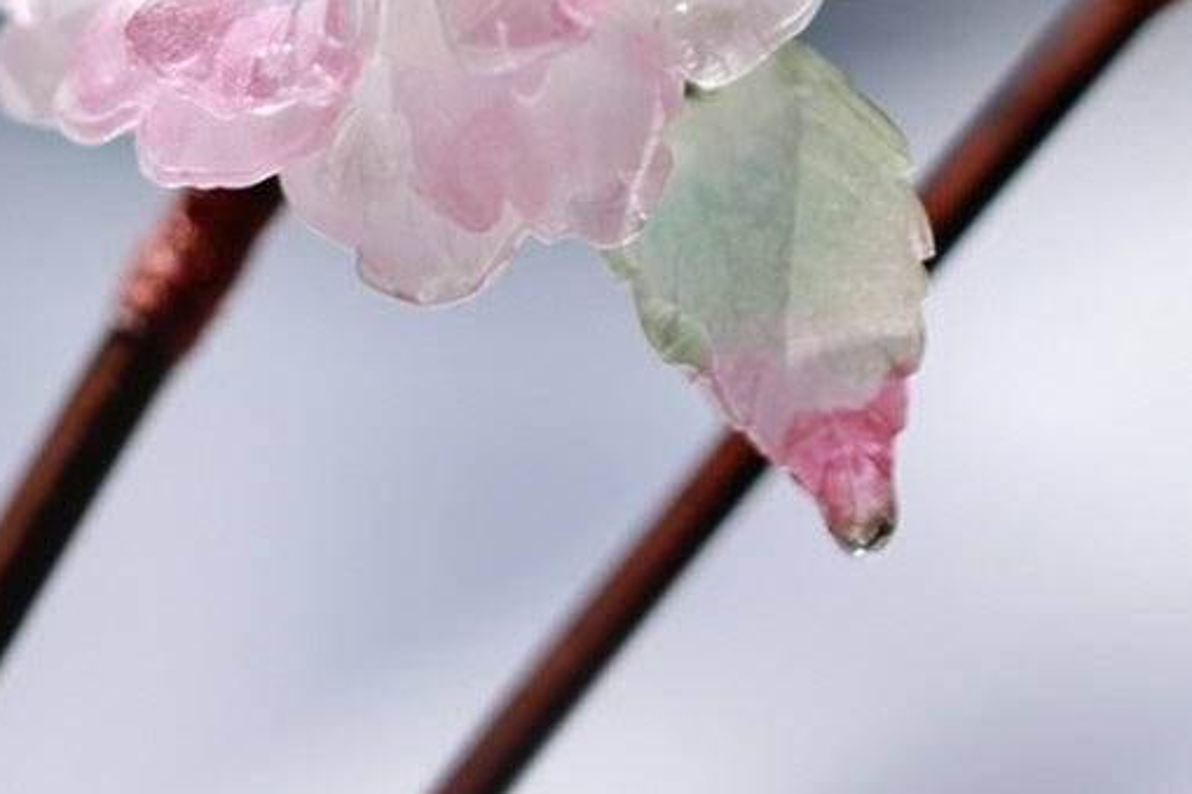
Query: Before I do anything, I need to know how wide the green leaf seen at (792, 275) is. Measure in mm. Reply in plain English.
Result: 10 millimetres, roughly.
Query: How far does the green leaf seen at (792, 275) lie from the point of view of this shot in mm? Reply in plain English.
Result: Its depth is about 130 millimetres.
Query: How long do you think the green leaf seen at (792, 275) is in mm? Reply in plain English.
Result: around 17 millimetres
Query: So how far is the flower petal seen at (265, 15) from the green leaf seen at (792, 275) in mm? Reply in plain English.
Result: They're about 21 millimetres apart.
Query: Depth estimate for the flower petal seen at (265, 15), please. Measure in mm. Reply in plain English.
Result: I'd say 126 millimetres.
